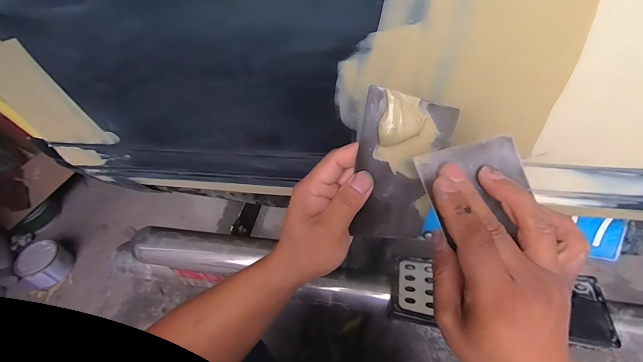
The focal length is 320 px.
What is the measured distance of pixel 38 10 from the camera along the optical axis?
312 millimetres

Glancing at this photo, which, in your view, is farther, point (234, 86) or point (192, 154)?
point (192, 154)

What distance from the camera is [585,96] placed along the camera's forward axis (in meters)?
0.29

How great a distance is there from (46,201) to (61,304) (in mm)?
380

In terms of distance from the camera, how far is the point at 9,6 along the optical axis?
1.030 ft

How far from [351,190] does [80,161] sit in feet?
1.47

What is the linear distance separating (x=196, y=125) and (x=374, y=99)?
0.746 ft

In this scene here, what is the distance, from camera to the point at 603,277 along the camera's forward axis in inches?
38.28

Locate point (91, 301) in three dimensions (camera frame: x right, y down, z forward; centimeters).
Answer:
(-74.2, 38.8, 104.3)

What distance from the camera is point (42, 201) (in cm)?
115.8

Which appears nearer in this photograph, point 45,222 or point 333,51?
point 333,51

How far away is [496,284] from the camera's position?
0.18 meters

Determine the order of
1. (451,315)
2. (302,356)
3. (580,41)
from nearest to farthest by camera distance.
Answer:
1. (451,315)
2. (580,41)
3. (302,356)

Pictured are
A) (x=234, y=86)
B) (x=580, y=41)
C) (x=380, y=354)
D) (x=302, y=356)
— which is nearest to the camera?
(x=580, y=41)

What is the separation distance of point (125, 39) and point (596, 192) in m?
0.54

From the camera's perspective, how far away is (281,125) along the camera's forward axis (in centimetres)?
37.3

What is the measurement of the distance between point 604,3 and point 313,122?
257 mm

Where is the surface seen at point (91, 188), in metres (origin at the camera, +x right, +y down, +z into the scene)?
(-0.935, 0.029, 1.309)

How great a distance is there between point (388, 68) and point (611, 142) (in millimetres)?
238

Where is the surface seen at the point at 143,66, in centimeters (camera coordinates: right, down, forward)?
(-18.4, -11.8, 33.3)

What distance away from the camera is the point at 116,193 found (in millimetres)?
1190

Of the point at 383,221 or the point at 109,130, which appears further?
the point at 109,130

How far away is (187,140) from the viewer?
0.40 metres
